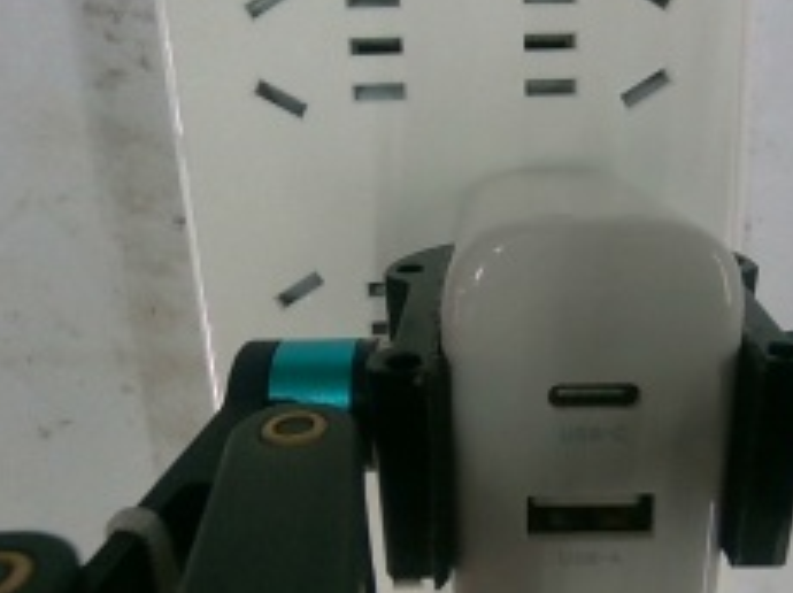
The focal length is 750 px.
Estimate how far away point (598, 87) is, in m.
0.109
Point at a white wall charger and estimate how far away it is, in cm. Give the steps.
Position in the image: (591, 291)
Edge pixels: (454, 407), (725, 434)
Apparent size = sqrt((725 - 454)^2 + (434 - 407)^2) = 272 px
Physical size ≈ 3.3 cm
Distance = focal length * physical size / apparent size = 750 * 3.3 / 272 = 9.1 cm
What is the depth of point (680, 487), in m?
0.093
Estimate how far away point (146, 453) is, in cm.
15.2
